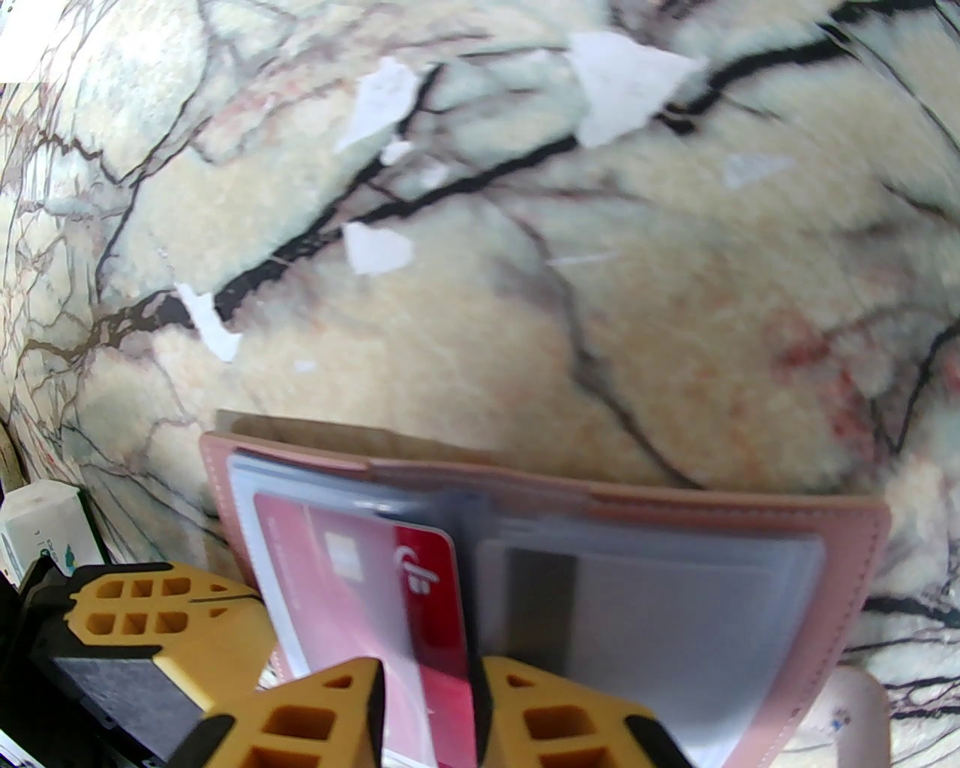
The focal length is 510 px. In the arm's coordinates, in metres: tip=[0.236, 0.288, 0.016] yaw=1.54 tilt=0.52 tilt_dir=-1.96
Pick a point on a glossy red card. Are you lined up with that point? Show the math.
Glossy red card: at (420, 601)
Where the gripper would land: (451, 629)
Gap right in the picture ≈ -0.007 m
Gap up in the picture ≈ 0.006 m
Picture right, in the arm's axes = (cos(yaw), sin(yaw)) = (cos(1.54), sin(1.54)) = (0.031, 1.000)
Picture up, in the arm's axes = (-sin(yaw), cos(yaw)) = (-1.000, 0.031)
Move = gap right × picture right + gap up × picture up = -0.007 × (0.031, 1.000) + 0.006 × (-1.000, 0.031) = (-0.006, -0.007) m
Goal = tip + move = (0.236, 0.288) + (-0.006, -0.007) = (0.230, 0.281) m
Length of the move = √((-0.006)² + (-0.007)²) = 0.009 m
Lined up (within 0.02 m)? 0.009 < 0.02, so yes
